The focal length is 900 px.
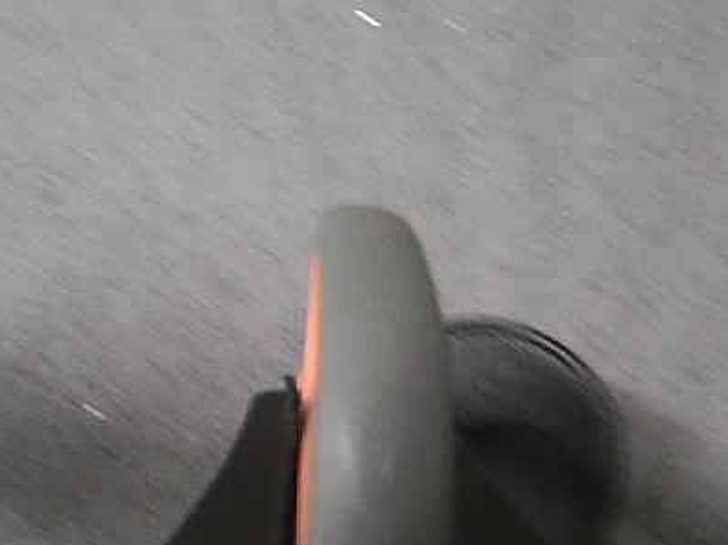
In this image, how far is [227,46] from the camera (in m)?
0.519

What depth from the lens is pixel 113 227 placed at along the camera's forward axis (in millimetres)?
471

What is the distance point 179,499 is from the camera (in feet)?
1.286

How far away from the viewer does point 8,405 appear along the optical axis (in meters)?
0.432

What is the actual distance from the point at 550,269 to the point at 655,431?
0.083m

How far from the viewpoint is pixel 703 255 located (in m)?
0.396

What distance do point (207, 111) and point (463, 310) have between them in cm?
19.3

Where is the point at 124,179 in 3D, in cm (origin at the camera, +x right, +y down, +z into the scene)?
(-13.0, -5.1, 48.6)

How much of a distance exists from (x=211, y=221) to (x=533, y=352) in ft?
0.710

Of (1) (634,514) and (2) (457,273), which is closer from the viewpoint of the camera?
(1) (634,514)

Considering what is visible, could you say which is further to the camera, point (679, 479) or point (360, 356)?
point (679, 479)

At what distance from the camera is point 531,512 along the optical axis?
33.6 centimetres

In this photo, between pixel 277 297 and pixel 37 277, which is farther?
pixel 37 277

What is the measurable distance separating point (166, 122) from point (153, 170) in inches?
1.29

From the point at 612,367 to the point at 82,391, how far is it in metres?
0.241

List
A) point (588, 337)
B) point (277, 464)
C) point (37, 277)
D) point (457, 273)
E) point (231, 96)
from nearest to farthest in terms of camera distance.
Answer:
point (277, 464) < point (588, 337) < point (457, 273) < point (37, 277) < point (231, 96)

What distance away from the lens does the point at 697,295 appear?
388 millimetres

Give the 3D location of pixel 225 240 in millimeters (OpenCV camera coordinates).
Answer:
(-70, -16, 453)

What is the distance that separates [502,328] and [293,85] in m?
0.248

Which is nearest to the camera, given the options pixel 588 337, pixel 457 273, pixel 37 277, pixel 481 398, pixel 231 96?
pixel 481 398

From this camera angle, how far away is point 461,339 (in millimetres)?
304

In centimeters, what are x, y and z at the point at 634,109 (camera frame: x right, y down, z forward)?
(13.2, -8.0, 43.9)

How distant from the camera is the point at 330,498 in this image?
65 millimetres
